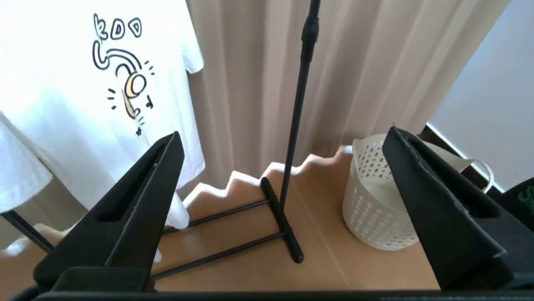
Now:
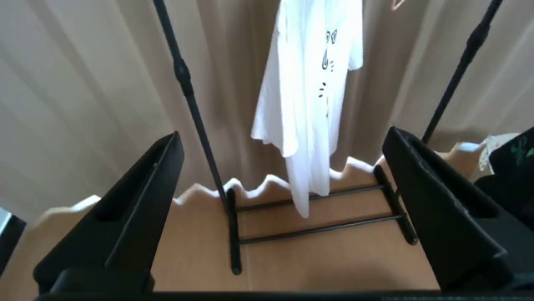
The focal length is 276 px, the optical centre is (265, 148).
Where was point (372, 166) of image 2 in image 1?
[258, 179]
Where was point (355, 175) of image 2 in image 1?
[240, 191]
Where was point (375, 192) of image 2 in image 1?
[263, 208]
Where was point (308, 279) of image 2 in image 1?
out of view
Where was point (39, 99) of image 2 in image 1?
out of view
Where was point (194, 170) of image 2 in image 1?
[28, 210]
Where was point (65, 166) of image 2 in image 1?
out of view
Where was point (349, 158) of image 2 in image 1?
[233, 172]
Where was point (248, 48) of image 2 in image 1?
hidden
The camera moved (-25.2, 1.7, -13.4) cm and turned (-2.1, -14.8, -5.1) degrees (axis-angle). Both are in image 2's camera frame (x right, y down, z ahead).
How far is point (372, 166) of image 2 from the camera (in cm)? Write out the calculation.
Same point in image 1: (258, 179)
Lens distortion: small
Without the rotation = (258, 179) rotated by (2.1, 14.8, 5.1) degrees = (328, 172)
Disparity in x = 328 - 372 = -44 px
Pixels from centre = 328 - 265 = 63 px
Depth = (focal length * move right - pixels from centre * move ahead) / disparity = (276 * (-25.2) - 63 * (-13.4)) / (-44) = (-6955.2 - (-844.2)) / (-44) = -6111 / (-44) = 138.9 cm
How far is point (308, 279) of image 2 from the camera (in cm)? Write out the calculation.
Same point in image 1: out of view, so can't triangulate
Estimated depth ~ 109.0 cm
